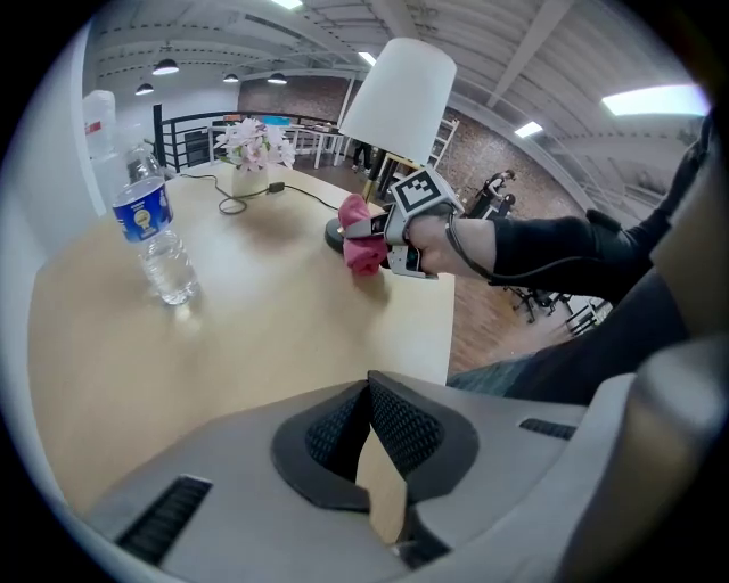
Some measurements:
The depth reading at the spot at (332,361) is 21.0 centimetres.
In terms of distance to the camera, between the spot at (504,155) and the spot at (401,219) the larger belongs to the spot at (504,155).
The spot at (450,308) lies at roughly 35.3 centimetres from the camera.
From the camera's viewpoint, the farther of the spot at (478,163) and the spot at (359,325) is the spot at (478,163).
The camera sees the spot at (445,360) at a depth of 26.3 centimetres.
